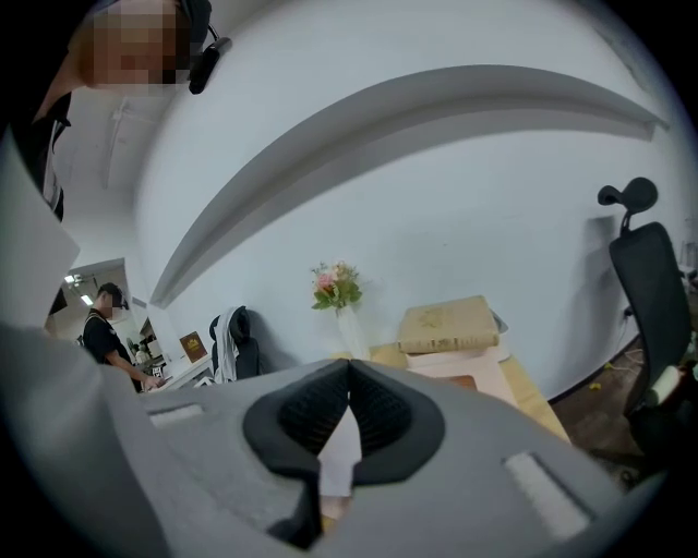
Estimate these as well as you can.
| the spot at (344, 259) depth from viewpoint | 22.3 in. |
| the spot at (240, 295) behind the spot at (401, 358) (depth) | 11.5 in. |
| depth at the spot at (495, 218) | 15.6 in. |
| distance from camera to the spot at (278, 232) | 24.5 in. |
